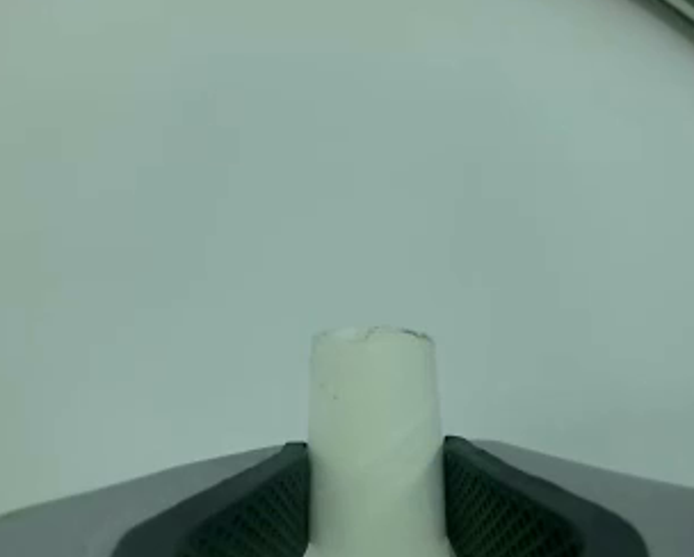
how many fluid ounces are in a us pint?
16 fluid ounces
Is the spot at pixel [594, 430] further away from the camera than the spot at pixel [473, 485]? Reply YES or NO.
YES
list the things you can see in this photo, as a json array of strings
["whitish cylindrical object", "two gripper fingers with textured pads", "pale plain surface"]
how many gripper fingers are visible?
there are two gripper fingers visible.
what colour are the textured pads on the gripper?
black or very dark grey
